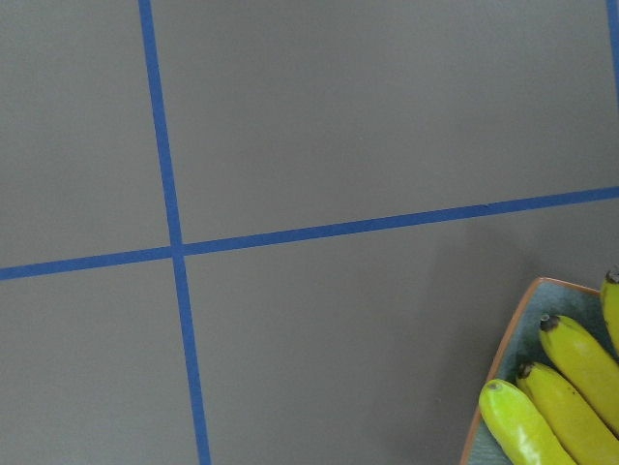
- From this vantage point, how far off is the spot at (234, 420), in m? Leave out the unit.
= 0.390
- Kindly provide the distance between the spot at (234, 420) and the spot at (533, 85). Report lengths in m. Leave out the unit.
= 0.392
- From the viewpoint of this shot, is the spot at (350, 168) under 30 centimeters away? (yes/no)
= no
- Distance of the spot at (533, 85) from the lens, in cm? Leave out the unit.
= 39.3
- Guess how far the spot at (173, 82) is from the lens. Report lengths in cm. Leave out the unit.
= 38.1
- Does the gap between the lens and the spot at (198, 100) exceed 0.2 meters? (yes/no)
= yes
